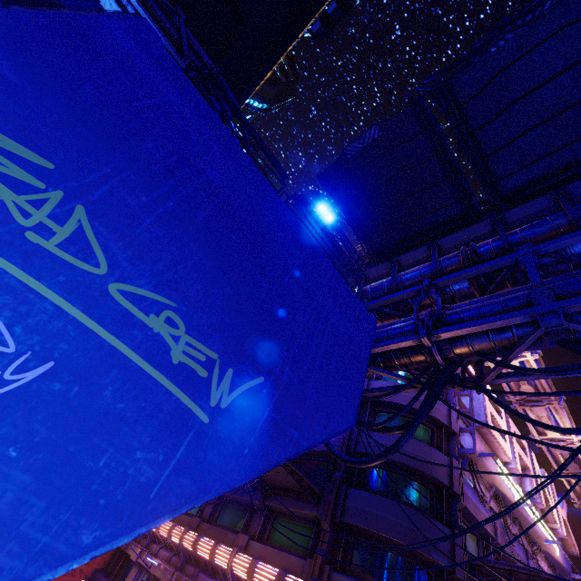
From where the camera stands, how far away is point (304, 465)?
56.2 ft

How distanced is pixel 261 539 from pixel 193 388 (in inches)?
655

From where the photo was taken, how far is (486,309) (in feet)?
23.7

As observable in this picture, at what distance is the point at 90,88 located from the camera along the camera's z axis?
3670 mm

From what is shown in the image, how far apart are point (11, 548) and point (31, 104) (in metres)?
4.05

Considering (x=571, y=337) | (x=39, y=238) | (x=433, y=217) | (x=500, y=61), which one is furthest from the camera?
(x=433, y=217)

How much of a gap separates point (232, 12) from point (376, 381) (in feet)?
199

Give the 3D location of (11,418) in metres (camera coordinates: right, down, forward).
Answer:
(-2.18, 1.00, 2.27)

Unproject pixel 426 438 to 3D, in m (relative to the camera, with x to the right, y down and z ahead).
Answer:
(7.23, 7.86, 15.47)

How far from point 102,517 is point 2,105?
4.03 m

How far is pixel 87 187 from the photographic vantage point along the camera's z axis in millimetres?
3252

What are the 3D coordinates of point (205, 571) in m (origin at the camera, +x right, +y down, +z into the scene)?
(-4.58, 15.16, 15.67)

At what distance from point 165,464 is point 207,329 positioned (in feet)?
4.94

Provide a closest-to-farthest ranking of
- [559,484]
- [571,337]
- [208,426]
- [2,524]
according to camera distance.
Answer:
[2,524], [208,426], [571,337], [559,484]

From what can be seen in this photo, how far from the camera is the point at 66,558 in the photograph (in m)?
2.24

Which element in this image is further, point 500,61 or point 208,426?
point 500,61

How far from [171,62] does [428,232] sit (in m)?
9.20

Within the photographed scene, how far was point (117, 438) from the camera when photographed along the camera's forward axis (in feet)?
8.88

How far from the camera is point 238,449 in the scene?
11.5ft

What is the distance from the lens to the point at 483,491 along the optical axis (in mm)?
15523

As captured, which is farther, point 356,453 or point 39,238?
point 356,453

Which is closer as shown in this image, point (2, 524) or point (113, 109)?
point (2, 524)

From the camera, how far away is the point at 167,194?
3.97m
